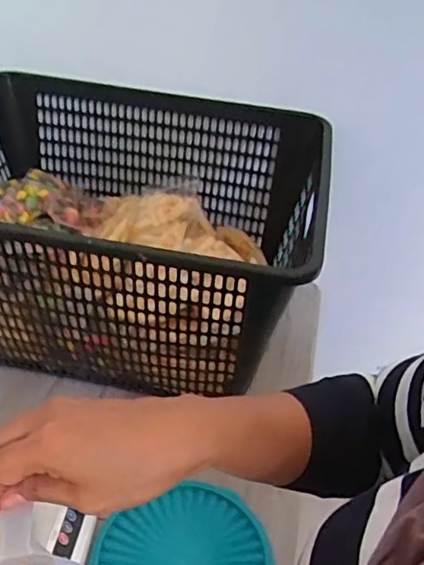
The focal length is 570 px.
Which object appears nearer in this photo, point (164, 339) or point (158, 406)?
point (158, 406)

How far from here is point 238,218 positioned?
3.338 feet

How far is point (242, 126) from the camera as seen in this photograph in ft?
3.052

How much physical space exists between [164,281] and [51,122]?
0.472 meters

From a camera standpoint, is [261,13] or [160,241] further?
[160,241]

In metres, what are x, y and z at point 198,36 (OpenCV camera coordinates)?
(-0.016, -0.291, 0.693)

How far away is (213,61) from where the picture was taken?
29.80 inches

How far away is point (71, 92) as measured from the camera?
930mm

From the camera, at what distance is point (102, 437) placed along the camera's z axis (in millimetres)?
313

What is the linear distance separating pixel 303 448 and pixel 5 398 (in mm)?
572

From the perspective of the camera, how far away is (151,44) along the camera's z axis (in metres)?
0.742

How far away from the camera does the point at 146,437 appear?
319mm

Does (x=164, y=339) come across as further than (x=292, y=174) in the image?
No

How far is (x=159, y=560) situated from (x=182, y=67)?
0.638 metres

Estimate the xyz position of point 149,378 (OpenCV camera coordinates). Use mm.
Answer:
(-88, 135, 792)

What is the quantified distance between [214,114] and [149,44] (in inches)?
8.11

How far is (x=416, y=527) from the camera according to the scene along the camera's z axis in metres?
0.260

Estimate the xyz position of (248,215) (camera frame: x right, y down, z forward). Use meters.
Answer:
(0.063, -0.117, 1.011)

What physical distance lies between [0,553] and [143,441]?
0.418ft

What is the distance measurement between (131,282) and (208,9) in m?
0.303

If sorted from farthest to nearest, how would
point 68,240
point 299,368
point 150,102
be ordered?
1. point 299,368
2. point 150,102
3. point 68,240

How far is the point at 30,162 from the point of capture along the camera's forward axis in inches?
39.06

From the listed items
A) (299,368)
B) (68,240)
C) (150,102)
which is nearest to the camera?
(68,240)
